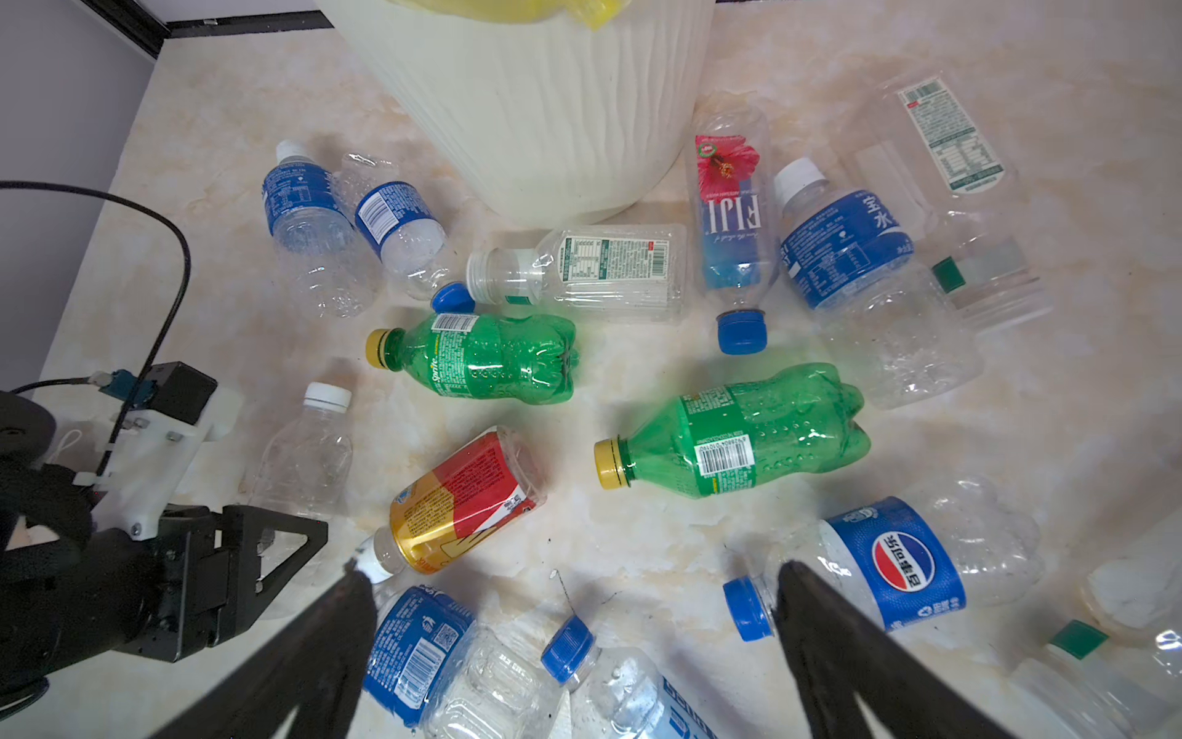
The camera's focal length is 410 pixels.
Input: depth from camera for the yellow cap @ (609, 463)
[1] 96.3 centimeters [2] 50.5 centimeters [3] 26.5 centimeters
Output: [3]
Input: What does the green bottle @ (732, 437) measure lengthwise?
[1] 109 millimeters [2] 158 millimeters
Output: [2]
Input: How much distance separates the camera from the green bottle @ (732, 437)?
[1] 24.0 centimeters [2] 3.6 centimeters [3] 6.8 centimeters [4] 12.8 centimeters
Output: [1]
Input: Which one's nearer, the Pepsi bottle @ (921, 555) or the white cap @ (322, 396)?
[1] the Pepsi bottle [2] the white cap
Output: [1]
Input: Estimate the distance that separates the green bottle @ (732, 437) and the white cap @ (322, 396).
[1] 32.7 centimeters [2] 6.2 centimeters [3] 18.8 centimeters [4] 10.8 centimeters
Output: [1]
